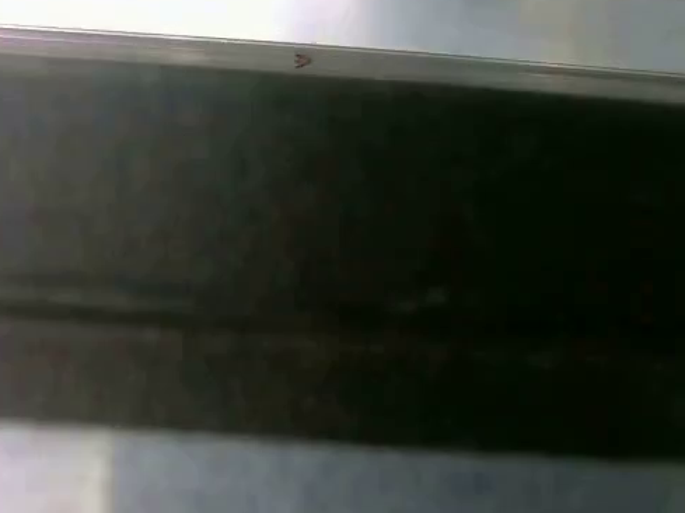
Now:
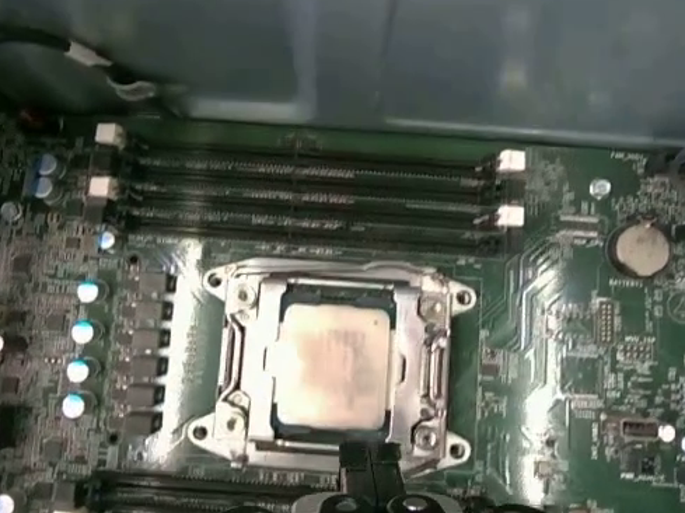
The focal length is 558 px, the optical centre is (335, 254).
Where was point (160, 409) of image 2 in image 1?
out of view
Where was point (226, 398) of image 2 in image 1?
out of view
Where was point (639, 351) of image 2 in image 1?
out of view
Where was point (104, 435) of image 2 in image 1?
out of view
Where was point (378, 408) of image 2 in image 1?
out of view
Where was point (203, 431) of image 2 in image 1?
out of view
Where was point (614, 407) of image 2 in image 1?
out of view
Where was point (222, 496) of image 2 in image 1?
out of view
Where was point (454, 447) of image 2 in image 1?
out of view
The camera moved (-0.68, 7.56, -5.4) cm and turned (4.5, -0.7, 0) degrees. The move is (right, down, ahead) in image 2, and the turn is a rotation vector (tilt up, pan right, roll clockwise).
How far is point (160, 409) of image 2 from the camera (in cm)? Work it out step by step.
Match in image 1: out of view, so can't triangulate
Depth ≈ 20.3 cm
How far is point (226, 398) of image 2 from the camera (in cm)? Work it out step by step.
Match in image 1: out of view, so can't triangulate
Depth ≈ 20.1 cm
